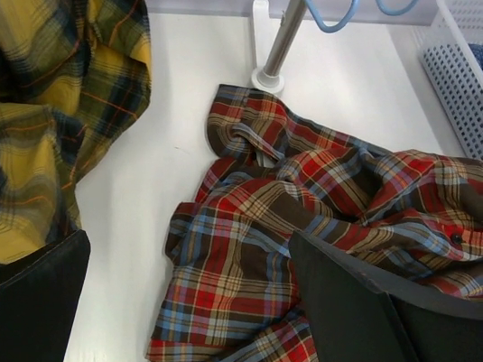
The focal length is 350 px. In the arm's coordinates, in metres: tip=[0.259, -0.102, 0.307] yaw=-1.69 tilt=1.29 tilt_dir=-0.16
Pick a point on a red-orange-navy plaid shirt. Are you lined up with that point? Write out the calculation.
Red-orange-navy plaid shirt: at (266, 274)
Going straight down, the gripper lands at: (159, 312)
Error right in the image ~ 0.128 m
Error up in the image ~ 0.047 m
Image right, in the arm's axes = (cos(yaw), sin(yaw)) = (cos(-1.69), sin(-1.69)) = (-0.119, -0.993)
Image up, in the arm's axes = (-sin(yaw), cos(yaw)) = (0.993, -0.119)
Move = error right * image right + error up * image up = 0.128 * (-0.119, -0.993) + 0.047 * (0.993, -0.119) = (0.031, -0.133) m
Goal = tip + move = (0.259, -0.102) + (0.031, -0.133) = (0.290, -0.235) m
Length of the move = sqrt(0.031**2 + (-0.133)**2) = 0.137 m
Lined up (within 0.02 m)? 0.137 >= 0.02, so no
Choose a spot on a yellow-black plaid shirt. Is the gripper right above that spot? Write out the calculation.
Yellow-black plaid shirt: at (4, 112)
Going straight down, the gripper lands at: (159, 312)
Error right in the image ~ -0.163 m
Error up in the image ~ 0.166 m
Image right, in the arm's axes = (cos(yaw), sin(yaw)) = (cos(-1.69), sin(-1.69)) = (-0.119, -0.993)
Image up, in the arm's axes = (-sin(yaw), cos(yaw)) = (0.993, -0.119)
Move = error right * image right + error up * image up = -0.163 * (-0.119, -0.993) + 0.166 * (0.993, -0.119) = (0.184, 0.142) m
Goal = tip + move = (0.259, -0.102) + (0.184, 0.142) = (0.443, 0.040) m
Length of the move = sqrt(0.184**2 + 0.142**2) = 0.232 m
Lined up (within 0.02 m)? 0.232 >= 0.02, so no
